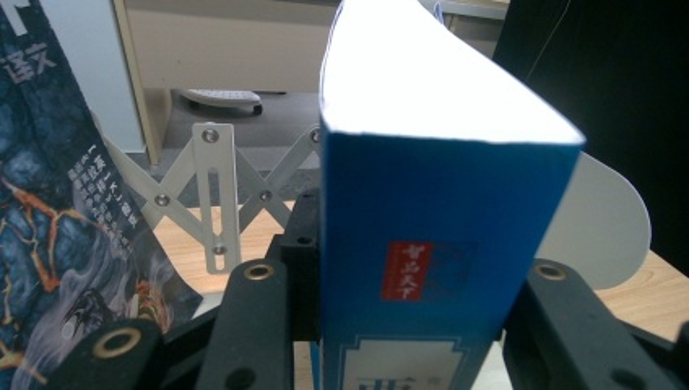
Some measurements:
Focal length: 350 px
Is the camera closer to the surface at (264, 215) than to the folding bookend rack located at (213, 190)?
No.
What's the camera depth reading for the blue book located at (431, 244), in cm?
5.7 cm, roughly.
How far apart, point to point, are the blue book located at (431, 244) and the surface at (264, 215), in cm?
About 34.5 cm apart.
Need depth of the surface at (511, 21) from the camera. (Unit: cm)
123.4 cm, roughly.
For this image, is the surface at (314, 104) less than 530 cm away from the camera?
Yes.
How far into the scene is the surface at (72, 203), counting from the camera, in cm?
Maybe 16.7 cm.
